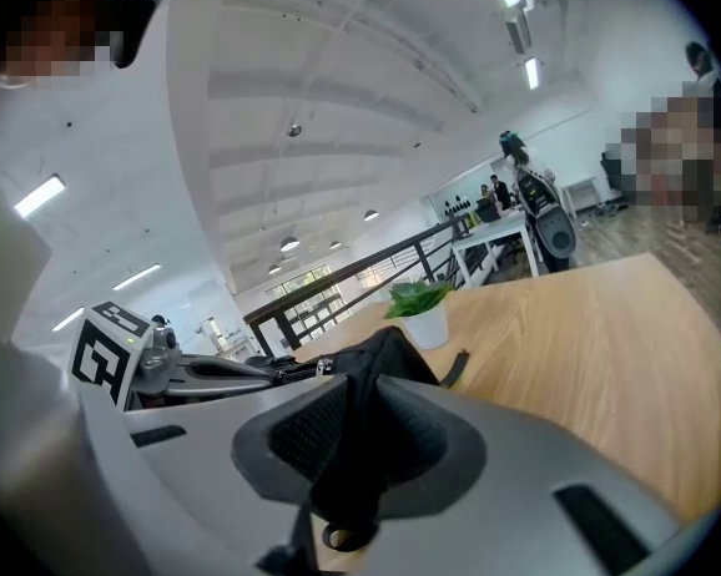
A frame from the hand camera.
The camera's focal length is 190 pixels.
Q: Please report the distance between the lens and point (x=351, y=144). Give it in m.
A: Approx. 3.843 m
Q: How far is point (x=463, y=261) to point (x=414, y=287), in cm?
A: Approx. 175.8 cm
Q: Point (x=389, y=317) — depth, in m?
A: Approx. 0.388 m
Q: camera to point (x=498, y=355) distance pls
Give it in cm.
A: Approx. 27.4 cm
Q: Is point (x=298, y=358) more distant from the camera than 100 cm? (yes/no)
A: No
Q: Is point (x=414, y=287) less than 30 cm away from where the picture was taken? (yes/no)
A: No
